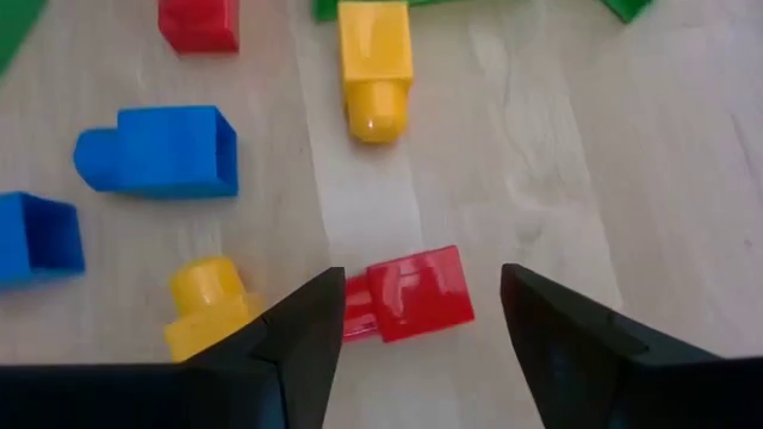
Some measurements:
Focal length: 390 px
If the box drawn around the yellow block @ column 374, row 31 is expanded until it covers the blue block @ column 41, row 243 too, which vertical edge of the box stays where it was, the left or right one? right
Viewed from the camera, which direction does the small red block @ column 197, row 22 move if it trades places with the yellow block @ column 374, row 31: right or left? right
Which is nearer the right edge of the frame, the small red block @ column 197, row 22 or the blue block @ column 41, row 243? the small red block
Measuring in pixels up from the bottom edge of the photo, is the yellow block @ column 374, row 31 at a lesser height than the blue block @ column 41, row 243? no
